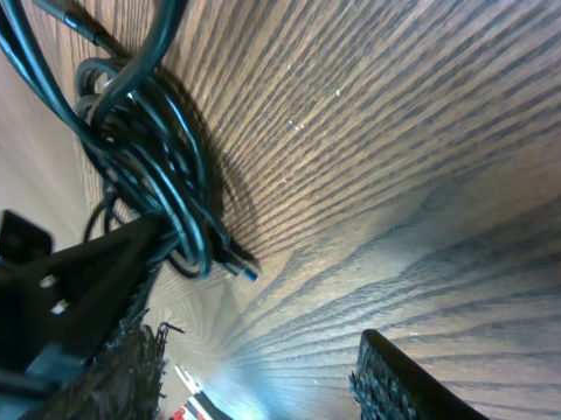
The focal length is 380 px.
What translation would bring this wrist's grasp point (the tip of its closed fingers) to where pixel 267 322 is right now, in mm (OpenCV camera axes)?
(-4, 34, 134)

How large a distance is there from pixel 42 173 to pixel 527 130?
687mm

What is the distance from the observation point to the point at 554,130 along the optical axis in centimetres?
6.4

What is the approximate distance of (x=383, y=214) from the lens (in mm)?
104

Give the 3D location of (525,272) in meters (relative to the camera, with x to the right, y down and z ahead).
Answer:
(0.053, 0.014, 0.084)

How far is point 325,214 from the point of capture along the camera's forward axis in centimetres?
12.3

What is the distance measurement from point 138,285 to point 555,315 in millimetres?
176

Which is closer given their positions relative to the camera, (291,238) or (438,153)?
(438,153)

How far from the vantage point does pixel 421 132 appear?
82 millimetres

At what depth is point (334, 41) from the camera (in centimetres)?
8.3

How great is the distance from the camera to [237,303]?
247 millimetres

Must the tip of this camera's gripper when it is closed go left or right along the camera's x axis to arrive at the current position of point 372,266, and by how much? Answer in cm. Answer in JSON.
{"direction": "right", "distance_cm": 3.3}

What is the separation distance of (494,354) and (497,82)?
77 mm

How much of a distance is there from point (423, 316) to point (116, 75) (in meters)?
0.143

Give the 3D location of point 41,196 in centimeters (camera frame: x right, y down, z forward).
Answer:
(-56.2, -3.2, 86.2)

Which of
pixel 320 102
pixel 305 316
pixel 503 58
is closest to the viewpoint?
pixel 503 58

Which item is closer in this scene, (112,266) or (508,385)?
(508,385)

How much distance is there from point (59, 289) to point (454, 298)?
179 millimetres

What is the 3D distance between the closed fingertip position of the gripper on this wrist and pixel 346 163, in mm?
52

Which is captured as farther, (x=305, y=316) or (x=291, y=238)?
(x=305, y=316)

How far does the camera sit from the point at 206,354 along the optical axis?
0.472m

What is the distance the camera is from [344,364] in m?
0.184

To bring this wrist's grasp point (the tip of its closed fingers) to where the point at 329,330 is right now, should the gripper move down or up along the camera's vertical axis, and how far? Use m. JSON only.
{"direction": "down", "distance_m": 0.020}

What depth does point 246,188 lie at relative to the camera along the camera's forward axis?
14.9 cm

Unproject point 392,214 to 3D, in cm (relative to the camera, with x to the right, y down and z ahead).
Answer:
(2.9, 0.1, 10.2)

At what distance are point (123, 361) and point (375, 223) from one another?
0.072 m

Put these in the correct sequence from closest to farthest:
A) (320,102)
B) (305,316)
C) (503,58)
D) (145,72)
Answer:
(503,58) < (320,102) < (145,72) < (305,316)
